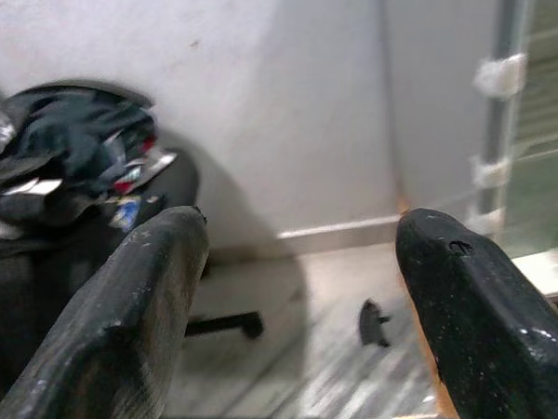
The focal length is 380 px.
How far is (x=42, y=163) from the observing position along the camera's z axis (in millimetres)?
585

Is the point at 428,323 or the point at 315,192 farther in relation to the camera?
the point at 315,192

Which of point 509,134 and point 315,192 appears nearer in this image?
point 509,134

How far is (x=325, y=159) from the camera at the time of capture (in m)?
0.965

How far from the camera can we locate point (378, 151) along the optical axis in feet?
3.094

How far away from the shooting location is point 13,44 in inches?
33.22

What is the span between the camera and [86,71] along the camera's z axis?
2.850 ft

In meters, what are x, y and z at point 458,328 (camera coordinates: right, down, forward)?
(0.032, 0.022, 0.068)

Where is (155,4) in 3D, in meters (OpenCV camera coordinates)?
(-0.258, -0.429, 0.782)

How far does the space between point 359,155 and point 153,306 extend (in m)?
0.929

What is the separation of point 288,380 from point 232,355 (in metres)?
0.161

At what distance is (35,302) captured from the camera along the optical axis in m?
0.489

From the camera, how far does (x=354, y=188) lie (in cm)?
100.8

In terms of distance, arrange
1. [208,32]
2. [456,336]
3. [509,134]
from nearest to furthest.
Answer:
[456,336]
[509,134]
[208,32]

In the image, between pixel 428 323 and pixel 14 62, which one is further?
pixel 14 62

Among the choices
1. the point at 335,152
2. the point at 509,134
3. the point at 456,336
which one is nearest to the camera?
the point at 456,336

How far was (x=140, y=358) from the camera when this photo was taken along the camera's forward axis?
0.061 metres

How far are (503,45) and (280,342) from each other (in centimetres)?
78.5

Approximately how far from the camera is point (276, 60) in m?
0.840

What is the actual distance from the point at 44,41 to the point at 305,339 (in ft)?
3.009

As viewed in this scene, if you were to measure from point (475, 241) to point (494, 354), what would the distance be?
0.070 ft

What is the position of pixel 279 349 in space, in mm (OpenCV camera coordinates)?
(1, 343, 927)

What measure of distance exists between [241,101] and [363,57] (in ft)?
0.966
